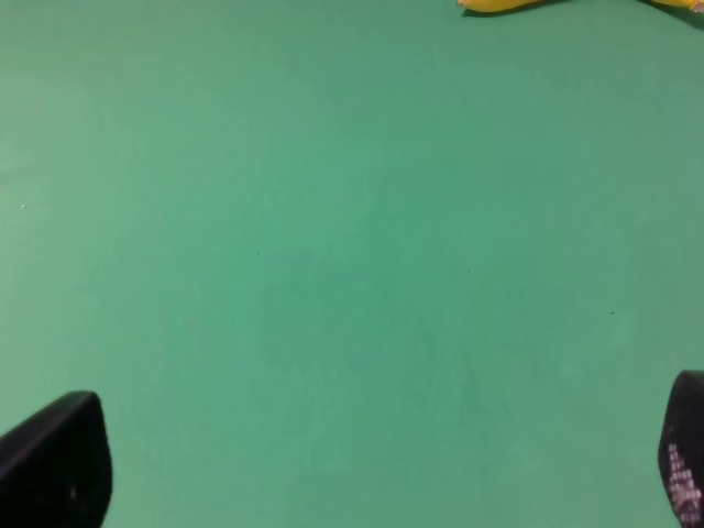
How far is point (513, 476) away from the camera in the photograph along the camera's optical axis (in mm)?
344

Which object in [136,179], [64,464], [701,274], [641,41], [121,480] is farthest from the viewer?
[641,41]

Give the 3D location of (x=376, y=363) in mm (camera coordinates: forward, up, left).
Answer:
(380, -59, -15)

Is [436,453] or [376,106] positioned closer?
[436,453]

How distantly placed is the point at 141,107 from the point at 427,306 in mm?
261

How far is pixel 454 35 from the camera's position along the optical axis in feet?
1.733

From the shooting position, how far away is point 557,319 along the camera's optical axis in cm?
39.2

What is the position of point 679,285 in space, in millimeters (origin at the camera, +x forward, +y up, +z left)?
(403, -15, -196)

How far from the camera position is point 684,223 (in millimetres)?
427

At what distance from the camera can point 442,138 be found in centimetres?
47.1

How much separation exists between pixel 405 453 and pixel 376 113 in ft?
0.809

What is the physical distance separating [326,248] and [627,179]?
20.5cm

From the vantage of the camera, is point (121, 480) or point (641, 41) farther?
point (641, 41)

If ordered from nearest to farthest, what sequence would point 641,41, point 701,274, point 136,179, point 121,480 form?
point 121,480, point 701,274, point 136,179, point 641,41

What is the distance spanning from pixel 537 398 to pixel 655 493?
7.1 cm

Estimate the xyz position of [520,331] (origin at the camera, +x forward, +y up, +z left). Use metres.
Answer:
(0.389, -0.041, -0.098)

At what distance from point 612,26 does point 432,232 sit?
0.246 m

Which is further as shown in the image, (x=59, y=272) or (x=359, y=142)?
(x=359, y=142)

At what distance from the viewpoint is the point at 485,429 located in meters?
0.358

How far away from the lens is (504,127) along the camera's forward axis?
1.558ft

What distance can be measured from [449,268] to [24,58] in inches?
14.57

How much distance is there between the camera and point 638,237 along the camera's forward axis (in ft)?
1.384

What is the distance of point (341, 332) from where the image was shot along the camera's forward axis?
1.280ft
